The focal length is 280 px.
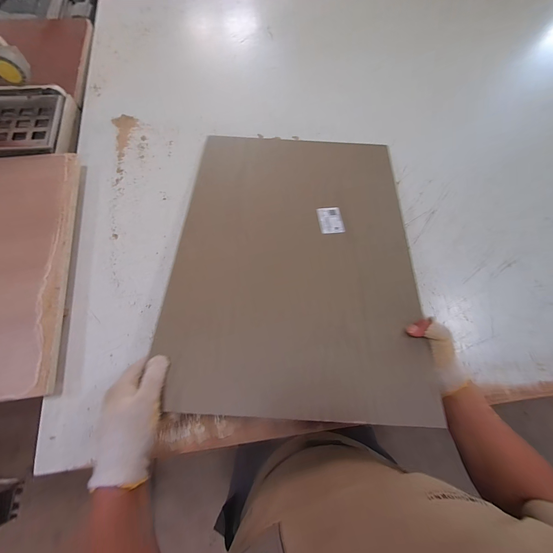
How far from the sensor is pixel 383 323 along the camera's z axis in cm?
42.7

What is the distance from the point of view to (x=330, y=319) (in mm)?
430

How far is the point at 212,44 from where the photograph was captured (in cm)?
73.9

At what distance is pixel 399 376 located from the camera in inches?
15.44

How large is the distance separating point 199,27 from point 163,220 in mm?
591

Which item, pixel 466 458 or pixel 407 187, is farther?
pixel 407 187

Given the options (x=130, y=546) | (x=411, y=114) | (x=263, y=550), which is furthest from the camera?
(x=411, y=114)

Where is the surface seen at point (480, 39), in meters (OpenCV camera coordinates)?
(0.633, -0.737, 0.859)

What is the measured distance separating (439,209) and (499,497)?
1.611ft

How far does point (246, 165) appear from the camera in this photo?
1.917 feet

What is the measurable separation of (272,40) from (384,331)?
81.1 centimetres

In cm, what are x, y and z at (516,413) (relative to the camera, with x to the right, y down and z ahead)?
(101.4, 57.9, 116.8)

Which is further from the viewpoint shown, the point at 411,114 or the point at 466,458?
the point at 411,114

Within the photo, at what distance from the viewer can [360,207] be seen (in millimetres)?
527

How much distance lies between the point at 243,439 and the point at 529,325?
55.7cm

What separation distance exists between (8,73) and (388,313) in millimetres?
824

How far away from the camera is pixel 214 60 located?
71.6 centimetres

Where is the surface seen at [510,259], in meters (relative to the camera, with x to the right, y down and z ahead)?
(0.477, -0.035, 0.563)

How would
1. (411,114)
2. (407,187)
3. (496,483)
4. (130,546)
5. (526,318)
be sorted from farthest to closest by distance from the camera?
(411,114), (407,187), (526,318), (496,483), (130,546)

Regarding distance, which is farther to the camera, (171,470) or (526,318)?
(171,470)

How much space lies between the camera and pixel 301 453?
0.432 metres

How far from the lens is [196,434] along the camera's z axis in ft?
1.456

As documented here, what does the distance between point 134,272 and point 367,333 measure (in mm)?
435
